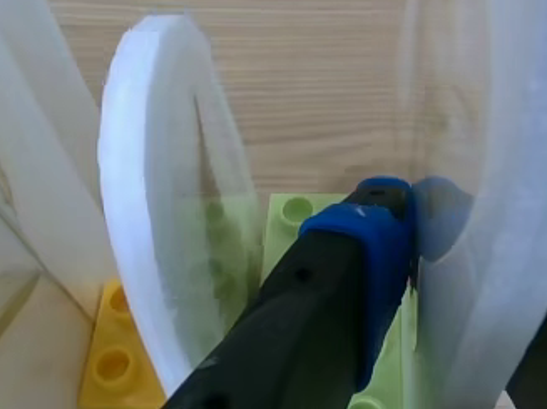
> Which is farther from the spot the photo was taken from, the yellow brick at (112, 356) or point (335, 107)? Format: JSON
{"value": "point (335, 107)"}
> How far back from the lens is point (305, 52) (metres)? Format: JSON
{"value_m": 0.232}
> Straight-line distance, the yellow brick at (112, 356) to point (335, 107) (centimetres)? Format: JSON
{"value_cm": 10.4}
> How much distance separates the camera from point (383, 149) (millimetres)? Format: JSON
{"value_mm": 205}
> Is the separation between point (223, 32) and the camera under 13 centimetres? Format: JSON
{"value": false}
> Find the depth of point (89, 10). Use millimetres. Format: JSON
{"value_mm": 251}
